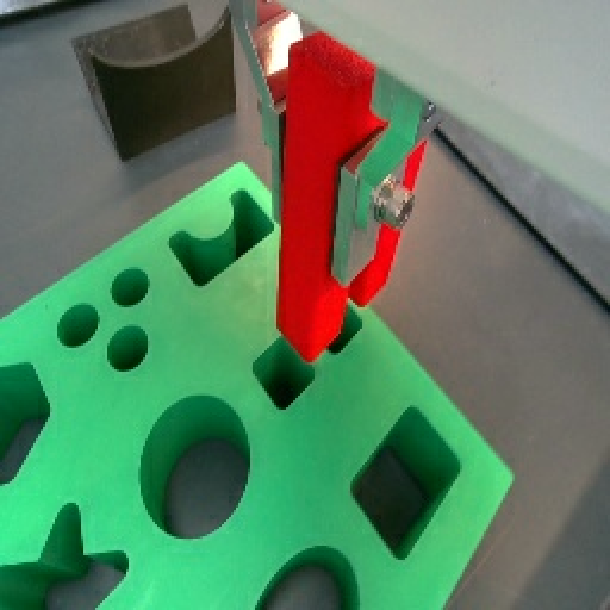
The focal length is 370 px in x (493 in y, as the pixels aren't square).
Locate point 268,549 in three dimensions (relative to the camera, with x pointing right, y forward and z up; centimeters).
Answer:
(-1.3, 16.6, -8.1)

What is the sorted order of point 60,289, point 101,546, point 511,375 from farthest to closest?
point 511,375 > point 60,289 > point 101,546

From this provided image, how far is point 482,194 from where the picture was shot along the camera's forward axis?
0.35 m

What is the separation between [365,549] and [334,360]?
0.240 ft

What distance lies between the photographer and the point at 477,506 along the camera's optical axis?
0.594 ft

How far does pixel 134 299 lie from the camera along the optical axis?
24.0cm

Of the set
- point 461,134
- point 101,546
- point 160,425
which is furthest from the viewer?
point 461,134

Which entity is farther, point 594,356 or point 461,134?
point 461,134

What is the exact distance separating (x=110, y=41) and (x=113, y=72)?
103mm

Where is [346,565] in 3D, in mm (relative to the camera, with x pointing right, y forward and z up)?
(23, 173, -90)

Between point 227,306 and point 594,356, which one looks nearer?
point 227,306

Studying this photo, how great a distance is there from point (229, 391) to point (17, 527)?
102mm

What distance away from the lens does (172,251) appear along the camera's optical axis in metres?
0.24

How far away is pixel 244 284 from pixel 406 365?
10.2 centimetres

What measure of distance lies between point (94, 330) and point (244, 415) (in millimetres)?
107

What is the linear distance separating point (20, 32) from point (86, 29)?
0.226 feet

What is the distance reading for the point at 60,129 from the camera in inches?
13.83

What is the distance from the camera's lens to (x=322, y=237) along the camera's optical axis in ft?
0.45

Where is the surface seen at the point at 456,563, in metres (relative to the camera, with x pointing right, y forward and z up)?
(0.073, 0.169, -0.088)

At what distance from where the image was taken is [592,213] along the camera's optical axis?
309mm

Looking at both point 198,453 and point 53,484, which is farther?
point 198,453

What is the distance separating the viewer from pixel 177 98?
1.104 feet

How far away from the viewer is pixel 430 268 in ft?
1.01
